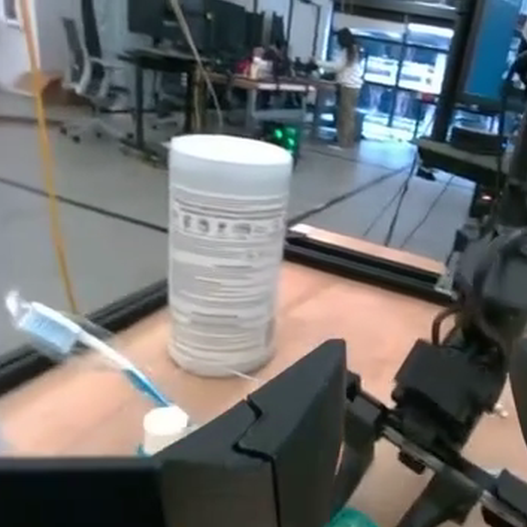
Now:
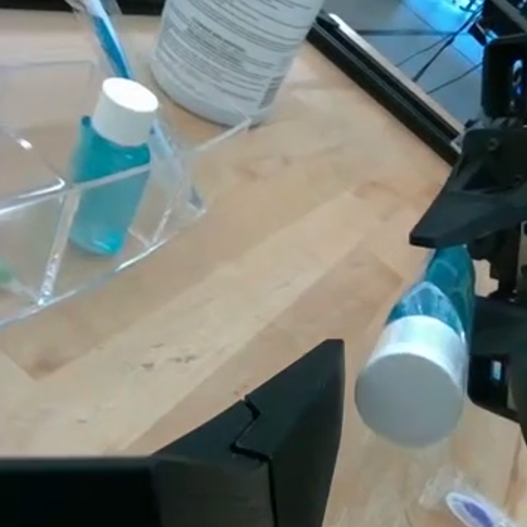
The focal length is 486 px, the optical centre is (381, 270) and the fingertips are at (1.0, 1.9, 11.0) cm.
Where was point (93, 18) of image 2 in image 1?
[124, 371]
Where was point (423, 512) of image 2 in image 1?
out of view
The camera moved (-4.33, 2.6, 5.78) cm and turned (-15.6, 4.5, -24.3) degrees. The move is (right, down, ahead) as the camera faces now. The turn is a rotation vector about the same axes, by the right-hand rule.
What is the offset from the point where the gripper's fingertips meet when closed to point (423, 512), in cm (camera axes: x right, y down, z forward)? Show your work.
Match in image 1: out of view, so can't triangulate
Estimated depth ≈ 26.6 cm
Right of the camera ≈ 2.3 cm
Down from the camera ≈ 13.4 cm
From the fingertips = (right, down, depth) − fingertips = (2.3, 13.4, 26.6) − (1.0, 1.9, 11.0) = (1.3, 11.5, 15.6) cm
Between the fingers? no
